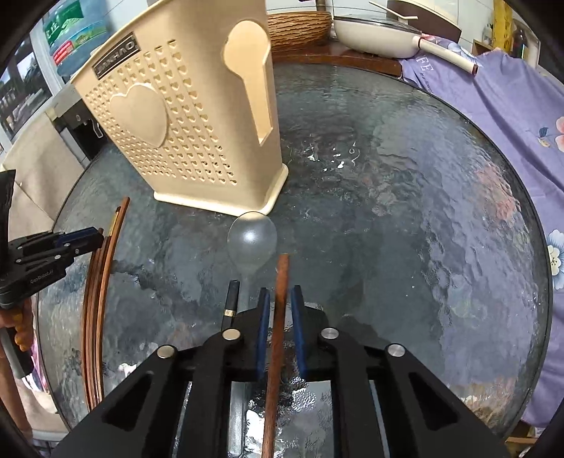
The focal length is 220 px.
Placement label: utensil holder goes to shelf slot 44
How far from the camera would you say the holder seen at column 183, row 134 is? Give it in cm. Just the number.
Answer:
10.6
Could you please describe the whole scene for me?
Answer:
A black gripper reaches over a round, textured glass table holding a spoon, several wooden sticks and a cream perforated holder. Another black gripper, with a person's hand beside it, is at the left. A woven basket, a pan with a lid and a purple floral cloth can be seen towards the back and right.
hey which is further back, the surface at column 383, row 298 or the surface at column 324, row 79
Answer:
surface at column 324, row 79
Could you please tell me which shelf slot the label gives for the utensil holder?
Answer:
The label gives shelf slot 44.
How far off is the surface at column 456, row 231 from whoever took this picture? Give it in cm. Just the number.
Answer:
13.6
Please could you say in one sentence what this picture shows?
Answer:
The picture shows a black gripper over a round glass table with a spoon, thin sticks and a cream utensil holder on it.
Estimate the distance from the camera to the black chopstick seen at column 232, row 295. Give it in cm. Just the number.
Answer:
13.1
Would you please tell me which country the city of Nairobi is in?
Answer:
Kenya
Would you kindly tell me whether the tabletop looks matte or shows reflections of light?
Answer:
It shows reflections.
